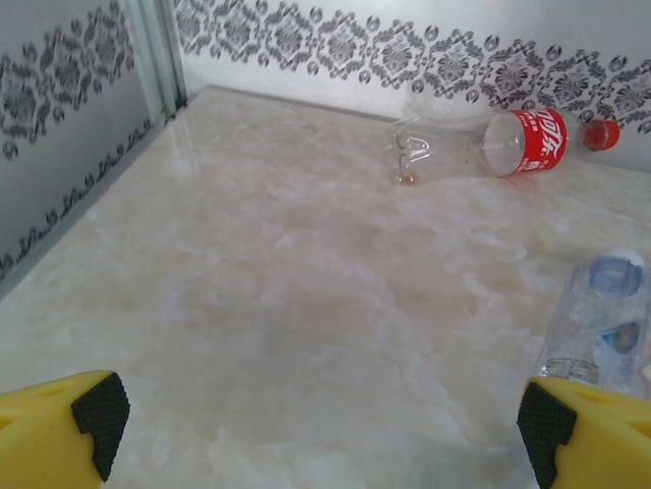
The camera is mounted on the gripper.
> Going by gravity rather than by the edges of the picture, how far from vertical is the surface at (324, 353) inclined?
90°
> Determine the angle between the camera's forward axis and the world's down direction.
42°
